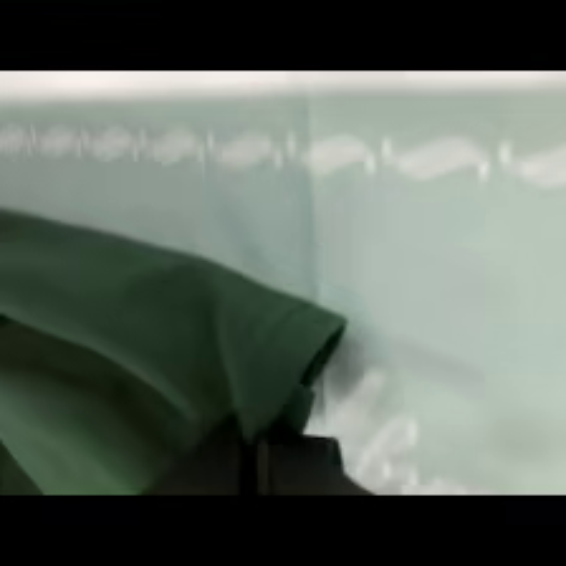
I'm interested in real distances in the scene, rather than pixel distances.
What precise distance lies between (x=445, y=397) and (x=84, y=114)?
19.1cm

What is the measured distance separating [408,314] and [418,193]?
0.045m

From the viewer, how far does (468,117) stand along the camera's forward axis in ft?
0.551

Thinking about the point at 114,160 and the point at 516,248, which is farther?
the point at 114,160

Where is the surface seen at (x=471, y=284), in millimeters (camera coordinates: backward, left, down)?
(-190, -74, -10)

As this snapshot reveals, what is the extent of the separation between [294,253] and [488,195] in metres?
0.074

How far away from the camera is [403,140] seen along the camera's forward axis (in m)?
0.181

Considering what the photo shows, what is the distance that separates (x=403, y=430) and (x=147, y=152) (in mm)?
156

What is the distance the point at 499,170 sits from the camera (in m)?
0.170

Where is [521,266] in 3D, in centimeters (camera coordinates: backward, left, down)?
(-17.8, -8.5, -1.5)

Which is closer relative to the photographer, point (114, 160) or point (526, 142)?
point (526, 142)

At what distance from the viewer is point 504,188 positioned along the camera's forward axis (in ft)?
0.560

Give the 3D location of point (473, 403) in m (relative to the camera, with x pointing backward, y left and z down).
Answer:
(-0.210, -0.083, 0.032)

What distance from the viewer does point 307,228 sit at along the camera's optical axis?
0.215 metres

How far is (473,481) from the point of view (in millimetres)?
226

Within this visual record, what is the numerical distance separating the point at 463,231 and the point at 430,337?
0.138ft

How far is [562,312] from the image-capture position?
0.178 m

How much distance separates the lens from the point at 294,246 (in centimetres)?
22.2

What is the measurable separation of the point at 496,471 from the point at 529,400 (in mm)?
36

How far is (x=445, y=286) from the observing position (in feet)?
0.640
